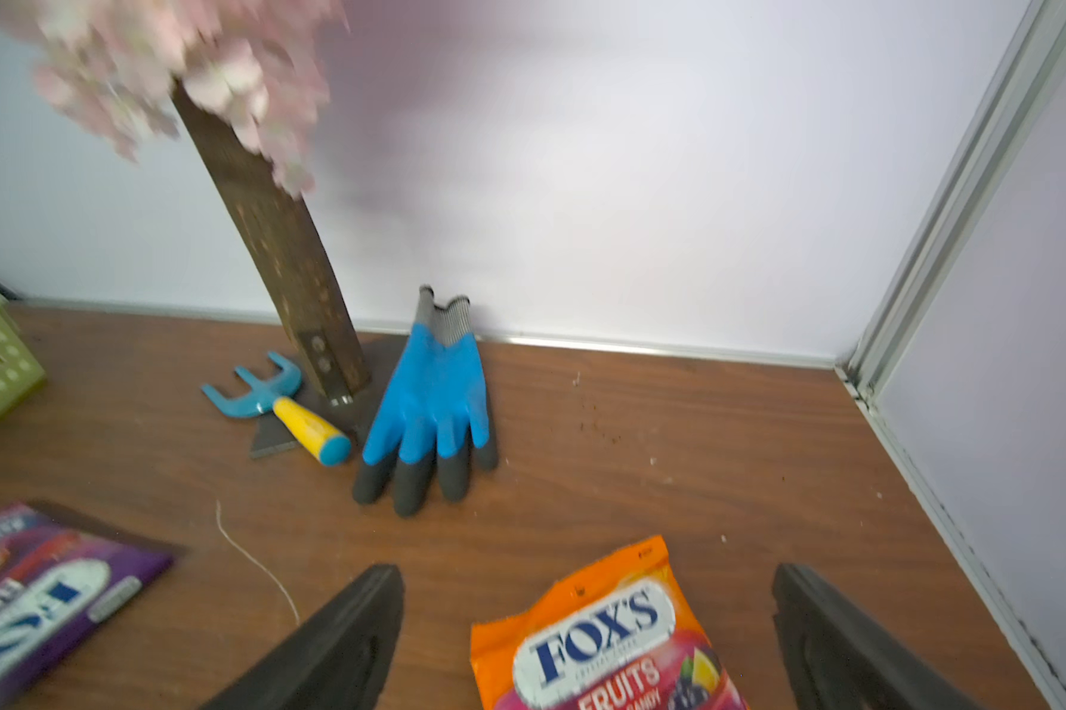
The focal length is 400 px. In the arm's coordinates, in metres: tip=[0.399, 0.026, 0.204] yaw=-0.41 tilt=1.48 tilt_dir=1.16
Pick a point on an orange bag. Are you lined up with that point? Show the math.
Orange bag: at (607, 649)
Going straight down, the gripper lands: below the picture
Error right in the picture ~ 0.017 m
Error up in the picture ~ 0.060 m
Picture right, in the arm's axes = (cos(yaw), sin(yaw)) = (cos(-0.41), sin(-0.41)) = (0.917, -0.399)
Picture up, in the arm's axes = (-sin(yaw), cos(yaw)) = (0.399, 0.917)
Move = error right * picture right + error up * picture up = 0.017 * (0.917, -0.399) + 0.060 * (0.399, 0.917) = (0.040, 0.048) m
Goal = tip + move = (0.399, 0.026) + (0.040, 0.048) = (0.439, 0.074) m
Length of the move = sqrt(0.040**2 + 0.048**2) = 0.062 m
Lined up (within 0.02 m)? 0.062 >= 0.02, so no
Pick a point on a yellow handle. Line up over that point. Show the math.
Yellow handle: at (312, 430)
Going straight down, the gripper lands: below the picture
Error right in the picture ~ -0.230 m
Error up in the picture ~ 0.208 m
Picture right, in the arm's axes = (cos(yaw), sin(yaw)) = (cos(-0.41), sin(-0.41)) = (0.917, -0.399)
Picture up, in the arm's axes = (-sin(yaw), cos(yaw)) = (0.399, 0.917)
Move = error right * picture right + error up * picture up = -0.230 * (0.917, -0.399) + 0.208 * (0.399, 0.917) = (-0.128, 0.283) m
Goal = tip + move = (0.399, 0.026) + (-0.128, 0.283) = (0.271, 0.309) m
Length of the move = sqrt((-0.128)**2 + 0.283**2) = 0.311 m
Lined up to begin with (within 0.02 m)? 0.311 >= 0.02, so no
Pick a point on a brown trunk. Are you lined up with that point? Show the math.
Brown trunk: at (272, 219)
Going straight down, the gripper lands: below the picture
Error right in the picture ~ -0.236 m
Error up in the picture ~ 0.262 m
Picture right, in the arm's axes = (cos(yaw), sin(yaw)) = (cos(-0.41), sin(-0.41)) = (0.917, -0.399)
Picture up, in the arm's axes = (-sin(yaw), cos(yaw)) = (0.399, 0.917)
Move = error right * picture right + error up * picture up = -0.236 * (0.917, -0.399) + 0.262 * (0.399, 0.917) = (-0.112, 0.334) m
Goal = tip + move = (0.399, 0.026) + (-0.112, 0.334) = (0.287, 0.360) m
Length of the move = sqrt((-0.112)**2 + 0.334**2) = 0.352 m
Lined up (within 0.02 m)? 0.352 >= 0.02, so no
